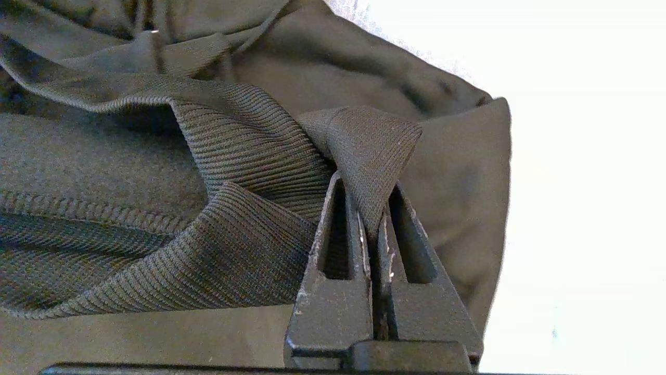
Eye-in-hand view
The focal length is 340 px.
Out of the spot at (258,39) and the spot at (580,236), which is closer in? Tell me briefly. Looks like the spot at (258,39).
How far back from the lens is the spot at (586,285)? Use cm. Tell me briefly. 26.8cm, roughly.
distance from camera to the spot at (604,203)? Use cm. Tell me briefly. About 25.5cm from the camera.
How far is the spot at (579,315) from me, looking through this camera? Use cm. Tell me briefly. About 27.0cm.
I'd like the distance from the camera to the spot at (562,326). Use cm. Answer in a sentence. Its depth is about 27.1cm.
